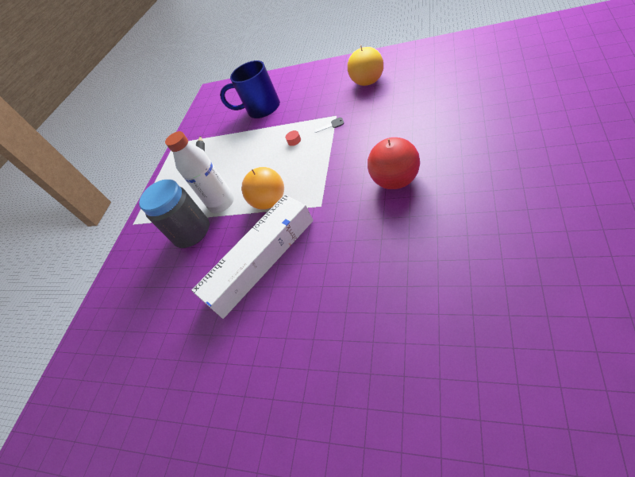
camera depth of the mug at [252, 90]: 74.8 cm
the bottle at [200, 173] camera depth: 59.6 cm
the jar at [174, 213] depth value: 57.2 cm
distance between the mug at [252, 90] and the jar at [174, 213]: 31.5 cm
